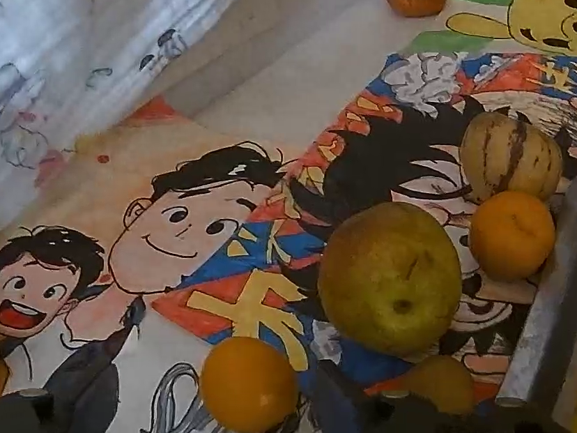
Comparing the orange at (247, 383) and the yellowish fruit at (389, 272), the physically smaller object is the orange.
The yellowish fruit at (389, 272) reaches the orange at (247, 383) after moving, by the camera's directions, 1.7 inches left, 1.5 inches down and 0.5 inches forward.
